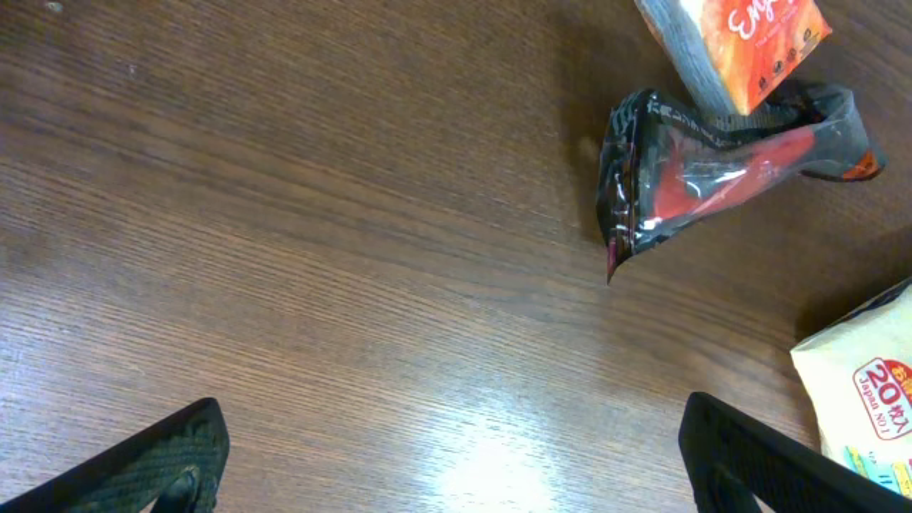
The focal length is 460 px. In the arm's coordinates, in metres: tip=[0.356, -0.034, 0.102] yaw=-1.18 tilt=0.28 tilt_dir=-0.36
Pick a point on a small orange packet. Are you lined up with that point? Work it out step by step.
Small orange packet: pixel (736, 42)
Going straight down, the gripper lands at: (406, 271)
Error right in the image ≈ 0.119 m
Error up in the image ≈ 0.093 m
Image right, in the arm's axes = (cos(yaw), sin(yaw)) = (cos(-1.18), sin(-1.18)) = (0.381, -0.925)
Image up, in the arm's axes = (-sin(yaw), cos(yaw)) = (0.925, 0.381)
Move = error right × image right + error up × image up = 0.119 × (0.381, -0.925) + 0.093 × (0.925, 0.381) = (0.131, -0.075) m
Goal = tip + move = (0.356, -0.034) + (0.131, -0.075) = (0.487, -0.109) m
Length of the move = √(0.131² + (-0.075)²) = 0.151 m
Lined up (within 0.02 m)? 0.151 ≥ 0.02, so no
